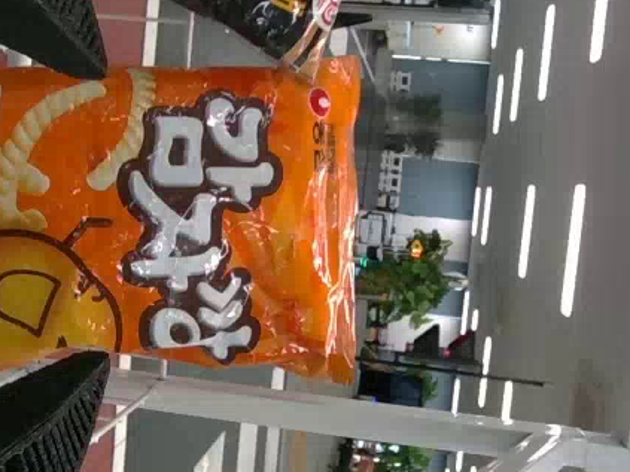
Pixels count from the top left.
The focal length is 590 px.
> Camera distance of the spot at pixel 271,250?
10.7 inches
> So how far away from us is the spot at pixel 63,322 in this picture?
9.9 inches
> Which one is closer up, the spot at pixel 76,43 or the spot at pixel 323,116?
The spot at pixel 76,43
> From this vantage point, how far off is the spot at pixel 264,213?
10.5 inches
